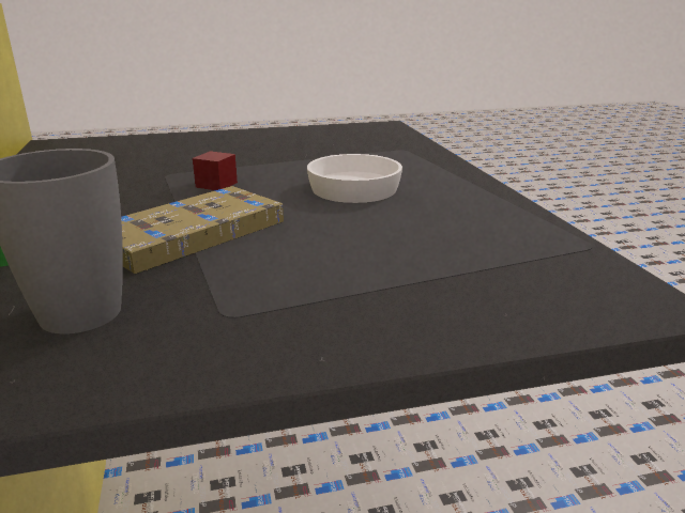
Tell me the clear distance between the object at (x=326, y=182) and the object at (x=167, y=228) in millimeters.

88

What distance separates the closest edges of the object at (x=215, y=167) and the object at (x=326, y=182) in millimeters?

107

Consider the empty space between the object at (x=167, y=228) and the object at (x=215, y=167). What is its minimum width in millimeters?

57

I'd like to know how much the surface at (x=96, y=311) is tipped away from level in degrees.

79

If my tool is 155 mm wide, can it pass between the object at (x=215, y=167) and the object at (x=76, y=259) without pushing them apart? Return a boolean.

true

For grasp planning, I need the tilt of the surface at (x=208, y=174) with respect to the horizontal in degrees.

90

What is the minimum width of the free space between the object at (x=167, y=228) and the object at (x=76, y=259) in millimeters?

39

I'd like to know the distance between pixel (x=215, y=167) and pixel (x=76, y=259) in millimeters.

375

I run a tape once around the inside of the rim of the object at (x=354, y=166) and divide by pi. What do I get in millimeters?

122

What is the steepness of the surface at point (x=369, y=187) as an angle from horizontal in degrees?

81

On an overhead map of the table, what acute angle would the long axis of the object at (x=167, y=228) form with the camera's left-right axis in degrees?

47

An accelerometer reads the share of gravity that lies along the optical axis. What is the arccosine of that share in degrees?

65

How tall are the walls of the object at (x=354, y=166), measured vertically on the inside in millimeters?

25

